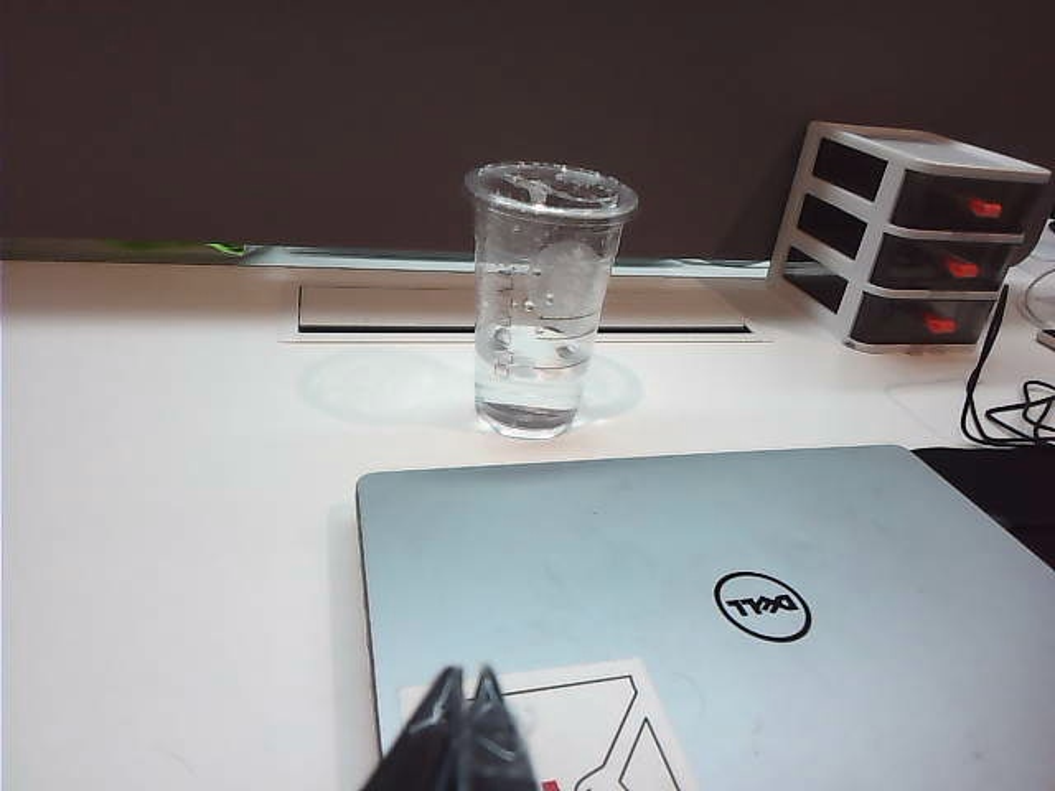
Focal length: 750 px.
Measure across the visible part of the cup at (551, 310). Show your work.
True size ≈ 16.0 cm
Edge pixels: (551, 165), (551, 435)
Apparent size = 435 - 165 = 270 px
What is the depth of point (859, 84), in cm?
68.2
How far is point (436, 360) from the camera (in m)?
0.54
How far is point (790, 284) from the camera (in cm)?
73.0
